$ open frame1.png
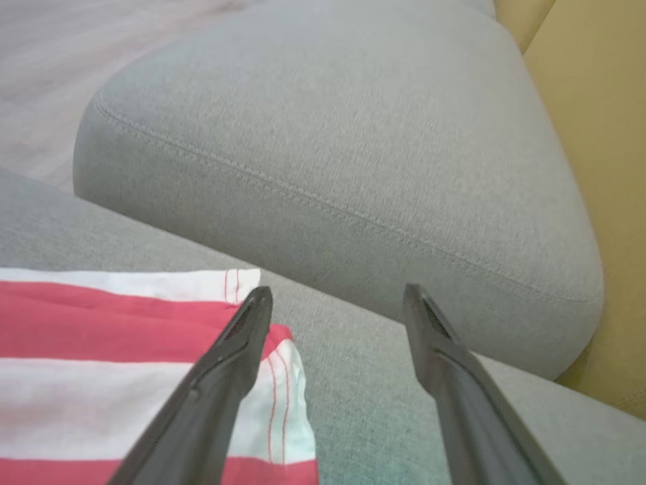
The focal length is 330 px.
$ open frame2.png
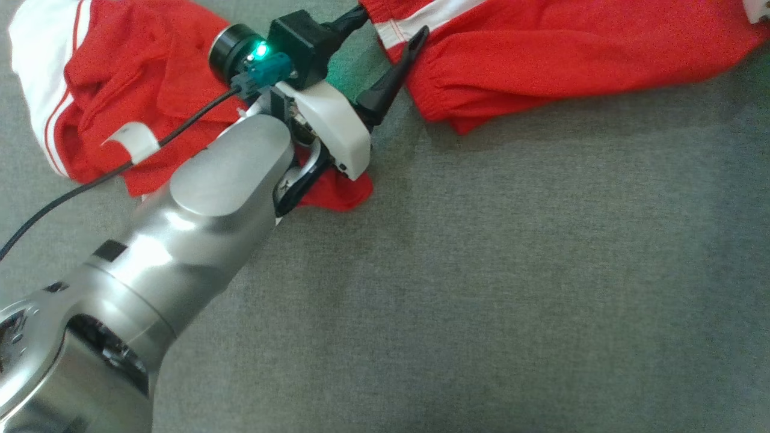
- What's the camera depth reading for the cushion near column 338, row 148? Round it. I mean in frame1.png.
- 12 inches
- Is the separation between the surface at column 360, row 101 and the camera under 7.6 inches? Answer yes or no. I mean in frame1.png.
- no
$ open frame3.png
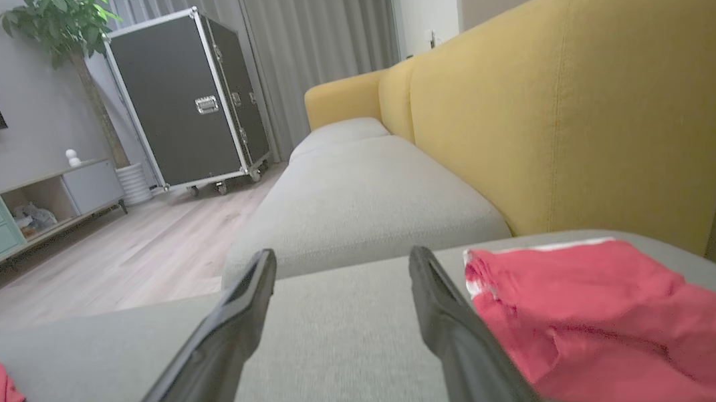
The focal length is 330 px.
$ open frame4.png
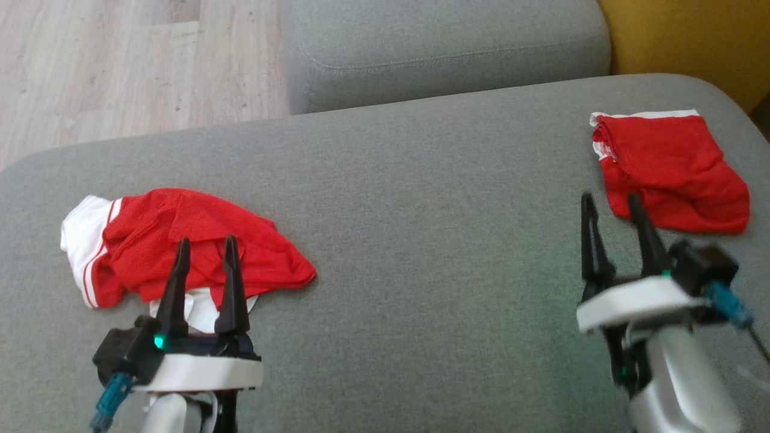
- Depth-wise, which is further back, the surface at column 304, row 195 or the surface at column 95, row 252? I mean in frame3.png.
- the surface at column 95, row 252
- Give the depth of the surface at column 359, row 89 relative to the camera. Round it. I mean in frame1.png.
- 14 inches
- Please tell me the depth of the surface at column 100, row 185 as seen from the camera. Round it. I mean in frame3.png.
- 95 inches
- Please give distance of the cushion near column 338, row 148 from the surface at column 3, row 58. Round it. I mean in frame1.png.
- 43 inches
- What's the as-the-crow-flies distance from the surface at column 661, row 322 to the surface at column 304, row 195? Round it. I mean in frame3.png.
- 27 inches
